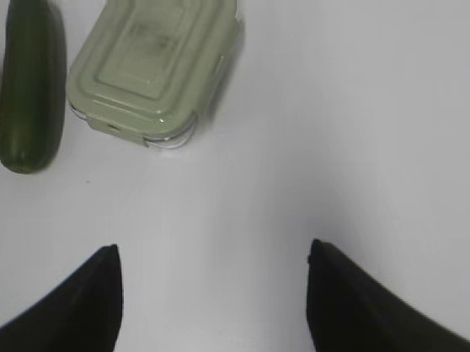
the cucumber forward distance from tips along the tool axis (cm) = 23.7
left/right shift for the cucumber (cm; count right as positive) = -14.3
